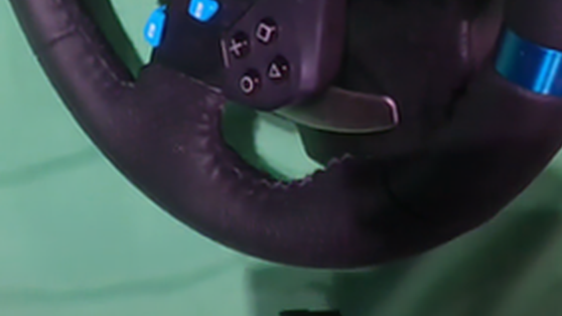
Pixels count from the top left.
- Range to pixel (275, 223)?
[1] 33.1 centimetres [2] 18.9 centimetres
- 1
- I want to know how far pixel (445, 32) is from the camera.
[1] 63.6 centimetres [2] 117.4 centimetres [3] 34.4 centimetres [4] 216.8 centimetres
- 3
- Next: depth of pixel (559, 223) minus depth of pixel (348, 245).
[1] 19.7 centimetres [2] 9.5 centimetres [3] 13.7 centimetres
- 1
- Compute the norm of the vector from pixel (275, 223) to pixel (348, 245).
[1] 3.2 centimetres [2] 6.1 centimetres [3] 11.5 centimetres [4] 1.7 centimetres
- 1
